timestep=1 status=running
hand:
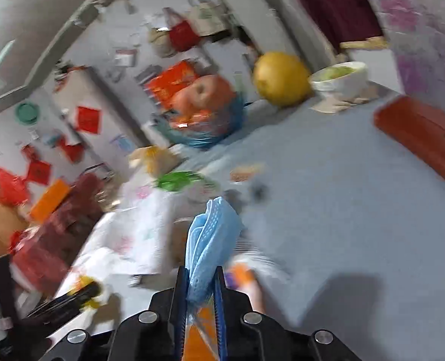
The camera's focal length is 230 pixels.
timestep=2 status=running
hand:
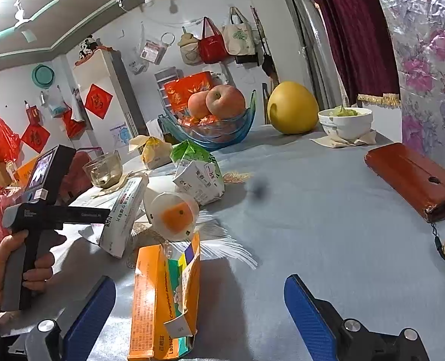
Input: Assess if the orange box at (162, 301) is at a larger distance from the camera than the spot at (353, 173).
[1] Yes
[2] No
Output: 2
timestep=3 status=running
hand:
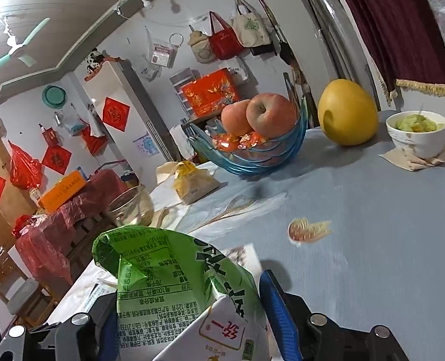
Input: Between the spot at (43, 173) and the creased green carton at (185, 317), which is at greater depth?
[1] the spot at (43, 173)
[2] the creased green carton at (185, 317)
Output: 1
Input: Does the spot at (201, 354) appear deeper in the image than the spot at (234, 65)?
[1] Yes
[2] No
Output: 2
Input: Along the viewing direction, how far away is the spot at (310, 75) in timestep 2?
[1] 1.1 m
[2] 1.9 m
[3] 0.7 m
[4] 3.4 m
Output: 2
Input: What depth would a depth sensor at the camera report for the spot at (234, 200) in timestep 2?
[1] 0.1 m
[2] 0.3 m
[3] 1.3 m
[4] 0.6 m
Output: 2
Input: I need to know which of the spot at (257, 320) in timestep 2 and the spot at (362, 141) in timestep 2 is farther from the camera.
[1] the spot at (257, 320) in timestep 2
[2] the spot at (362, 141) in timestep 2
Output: 2
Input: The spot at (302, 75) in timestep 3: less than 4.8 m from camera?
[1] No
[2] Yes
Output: 2
